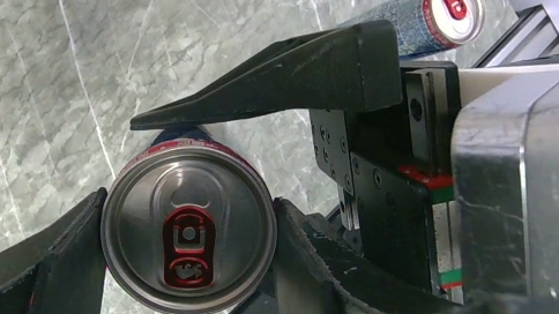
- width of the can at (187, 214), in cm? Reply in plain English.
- For the can at (187, 214), the width is 5.1cm.
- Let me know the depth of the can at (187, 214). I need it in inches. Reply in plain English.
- The can at (187, 214) appears at a camera distance of 5.1in.
